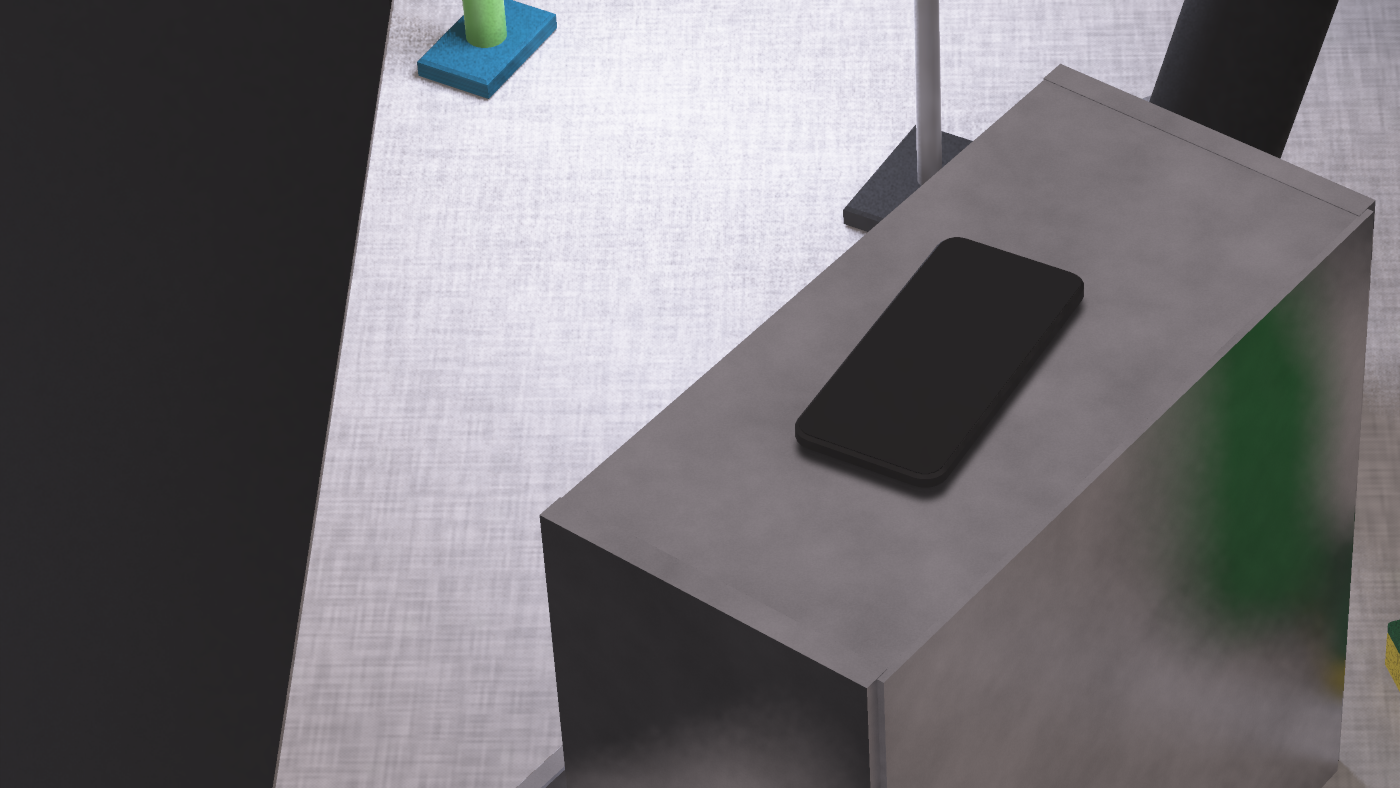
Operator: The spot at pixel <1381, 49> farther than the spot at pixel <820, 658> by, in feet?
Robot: My estimate is 3.0 ft.
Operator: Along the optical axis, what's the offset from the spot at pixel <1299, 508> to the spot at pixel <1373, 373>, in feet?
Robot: 1.4 ft farther.
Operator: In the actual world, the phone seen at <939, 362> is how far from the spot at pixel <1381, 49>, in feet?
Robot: Around 2.9 ft.
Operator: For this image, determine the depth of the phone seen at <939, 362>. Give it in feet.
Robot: Its depth is about 6.7 ft.
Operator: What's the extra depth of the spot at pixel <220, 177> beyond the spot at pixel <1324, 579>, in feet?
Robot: Estimated 5.2 ft.
